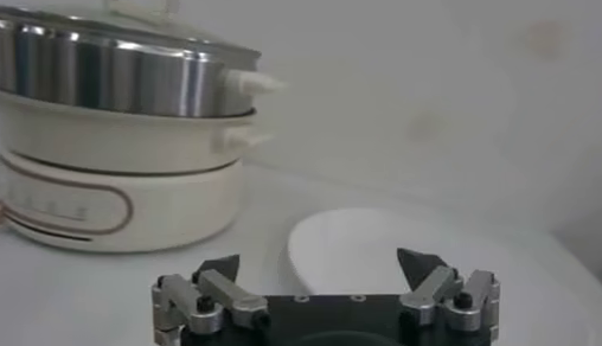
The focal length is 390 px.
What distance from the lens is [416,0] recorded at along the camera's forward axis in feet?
2.23

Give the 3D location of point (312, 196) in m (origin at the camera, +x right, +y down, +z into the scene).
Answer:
(0.019, 0.039, 0.672)

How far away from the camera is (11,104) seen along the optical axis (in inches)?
14.01

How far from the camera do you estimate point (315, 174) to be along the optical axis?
0.79 metres

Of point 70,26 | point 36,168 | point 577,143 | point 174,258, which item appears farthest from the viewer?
point 577,143

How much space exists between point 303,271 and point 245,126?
0.17 m

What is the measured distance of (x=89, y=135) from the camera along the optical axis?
355mm

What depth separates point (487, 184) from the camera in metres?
0.71

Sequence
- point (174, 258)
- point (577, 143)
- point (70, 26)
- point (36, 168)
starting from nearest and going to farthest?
point (70, 26) < point (36, 168) < point (174, 258) < point (577, 143)

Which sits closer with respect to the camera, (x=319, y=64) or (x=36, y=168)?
(x=36, y=168)

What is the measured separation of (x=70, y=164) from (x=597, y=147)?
2.569 ft

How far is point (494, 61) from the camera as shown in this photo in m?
0.67

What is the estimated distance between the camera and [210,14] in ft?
2.56

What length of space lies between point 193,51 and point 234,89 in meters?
0.06

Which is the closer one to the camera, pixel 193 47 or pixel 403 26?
pixel 193 47

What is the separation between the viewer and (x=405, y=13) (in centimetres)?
68.9

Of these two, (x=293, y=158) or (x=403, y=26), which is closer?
(x=403, y=26)

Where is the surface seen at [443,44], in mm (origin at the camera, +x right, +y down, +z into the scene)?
(252, -227, 683)

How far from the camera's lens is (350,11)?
2.336 ft

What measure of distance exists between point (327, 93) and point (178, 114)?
0.42 meters

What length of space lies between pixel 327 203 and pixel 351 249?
172 mm

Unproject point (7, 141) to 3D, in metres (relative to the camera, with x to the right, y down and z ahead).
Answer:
(-0.287, -0.031, 0.379)

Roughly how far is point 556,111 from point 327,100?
0.40 metres
